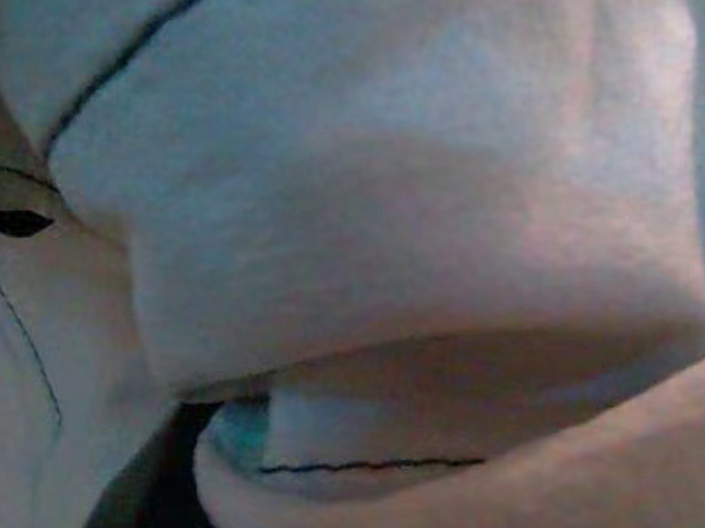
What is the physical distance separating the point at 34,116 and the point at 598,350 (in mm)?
53

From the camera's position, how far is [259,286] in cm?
5.7

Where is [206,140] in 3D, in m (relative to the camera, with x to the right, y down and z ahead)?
(-0.012, -0.010, 0.056)

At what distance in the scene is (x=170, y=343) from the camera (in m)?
0.064

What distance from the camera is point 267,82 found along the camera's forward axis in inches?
2.14

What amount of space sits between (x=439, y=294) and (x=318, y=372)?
13 millimetres

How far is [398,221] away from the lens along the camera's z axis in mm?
53

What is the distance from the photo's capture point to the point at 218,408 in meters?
0.064

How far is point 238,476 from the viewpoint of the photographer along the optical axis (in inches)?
2.30

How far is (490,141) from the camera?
0.053 m

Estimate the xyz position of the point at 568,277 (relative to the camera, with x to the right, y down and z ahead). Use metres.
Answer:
(0.017, 0.001, 0.053)

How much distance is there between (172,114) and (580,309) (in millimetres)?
36

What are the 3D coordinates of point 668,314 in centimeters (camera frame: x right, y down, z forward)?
(2.6, 0.4, 5.5)

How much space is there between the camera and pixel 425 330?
2.14 inches

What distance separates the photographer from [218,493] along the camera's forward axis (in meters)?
0.058

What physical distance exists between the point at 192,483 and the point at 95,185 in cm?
2.7

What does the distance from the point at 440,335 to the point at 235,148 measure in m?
0.022

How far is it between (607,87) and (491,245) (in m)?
0.020
